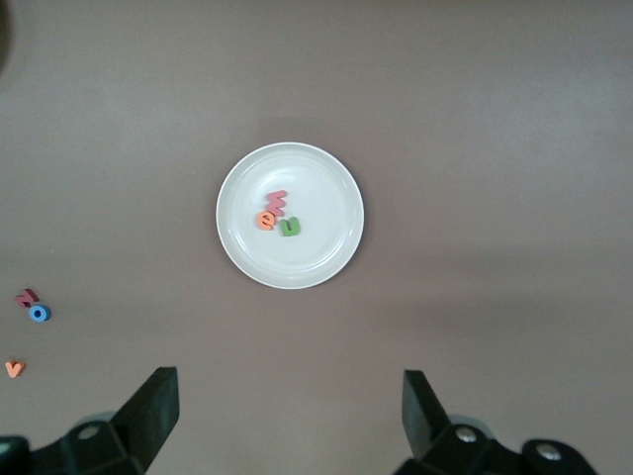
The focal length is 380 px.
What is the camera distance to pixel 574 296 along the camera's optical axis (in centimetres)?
55.6

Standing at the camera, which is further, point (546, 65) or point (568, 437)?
point (568, 437)

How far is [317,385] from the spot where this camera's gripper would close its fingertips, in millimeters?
450

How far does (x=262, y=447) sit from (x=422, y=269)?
377 mm

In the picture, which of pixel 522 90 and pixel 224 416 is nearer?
pixel 522 90

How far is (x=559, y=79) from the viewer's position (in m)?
0.51

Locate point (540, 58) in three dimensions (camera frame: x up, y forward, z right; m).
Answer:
(0.238, 0.502, 0.293)

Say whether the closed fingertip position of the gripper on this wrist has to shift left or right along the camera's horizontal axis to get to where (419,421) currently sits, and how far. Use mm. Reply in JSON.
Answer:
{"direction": "right", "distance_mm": 43}

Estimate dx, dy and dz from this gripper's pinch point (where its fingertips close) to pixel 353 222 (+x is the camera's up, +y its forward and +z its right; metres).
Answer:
(0.083, 0.362, 0.058)

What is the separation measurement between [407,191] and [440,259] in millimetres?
110

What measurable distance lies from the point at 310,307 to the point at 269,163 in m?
0.21

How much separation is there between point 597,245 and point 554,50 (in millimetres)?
276

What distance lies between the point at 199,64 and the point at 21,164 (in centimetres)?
28.8

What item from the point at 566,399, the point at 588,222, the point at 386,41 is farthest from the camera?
the point at 566,399

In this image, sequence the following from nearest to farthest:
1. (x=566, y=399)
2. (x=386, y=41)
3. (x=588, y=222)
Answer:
(x=386, y=41), (x=588, y=222), (x=566, y=399)

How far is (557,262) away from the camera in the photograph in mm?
547

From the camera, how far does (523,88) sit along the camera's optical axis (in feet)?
1.67

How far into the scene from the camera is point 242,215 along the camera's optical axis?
0.53 m

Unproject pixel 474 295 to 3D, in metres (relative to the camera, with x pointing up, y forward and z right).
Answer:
(-0.082, 0.557, 0.227)

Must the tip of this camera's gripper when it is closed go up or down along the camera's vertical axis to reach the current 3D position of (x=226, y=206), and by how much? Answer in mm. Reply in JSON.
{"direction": "up", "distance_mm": 104}

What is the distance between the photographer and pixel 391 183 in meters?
0.53

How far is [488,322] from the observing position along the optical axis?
1.848ft

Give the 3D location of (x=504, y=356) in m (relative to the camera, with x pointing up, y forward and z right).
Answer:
(-0.177, 0.572, 0.280)

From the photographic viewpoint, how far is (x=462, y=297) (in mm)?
557

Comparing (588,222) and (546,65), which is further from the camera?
(588,222)

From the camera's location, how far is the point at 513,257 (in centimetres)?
54.7

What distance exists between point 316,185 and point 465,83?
0.790ft
